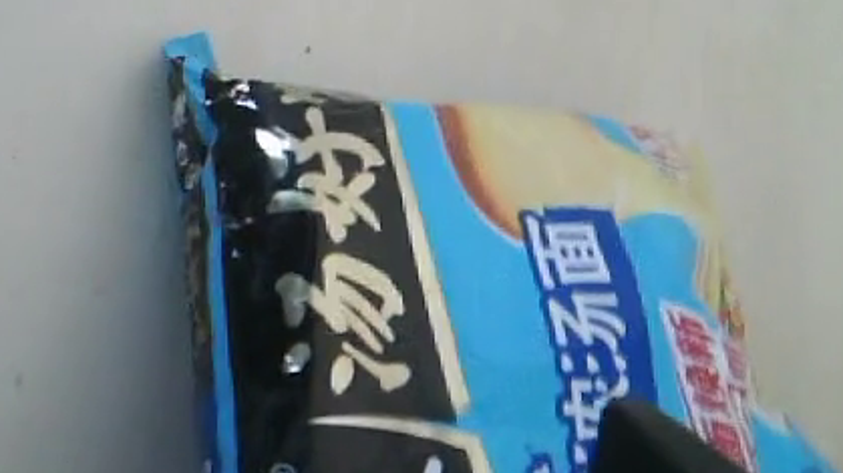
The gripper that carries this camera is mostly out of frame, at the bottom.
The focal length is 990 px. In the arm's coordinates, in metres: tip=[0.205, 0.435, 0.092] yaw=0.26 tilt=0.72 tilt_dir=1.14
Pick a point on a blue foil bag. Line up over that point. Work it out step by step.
Blue foil bag: pixel (495, 363)
Spot straight below the gripper: (44, 425)
Offset right in the picture: about 0.068 m
Offset up in the picture: about 0.013 m
Picture right, in the arm's axes = (cos(yaw), sin(yaw)) = (cos(0.26), sin(0.26)) = (0.966, 0.257)
Picture up, in the arm's axes = (-sin(yaw), cos(yaw)) = (-0.257, 0.966)
Move = offset right * picture right + offset up * picture up = 0.068 * (0.966, 0.257) + 0.013 * (-0.257, 0.966) = (0.062, 0.030) m
Goal = tip + move = (0.205, 0.435) + (0.062, 0.030) = (0.267, 0.465) m
Length of the move = sqrt(0.062^2 + 0.030^2) = 0.069 m
Lined up to begin with (within 0.02 m)? 0.069 >= 0.02, so no
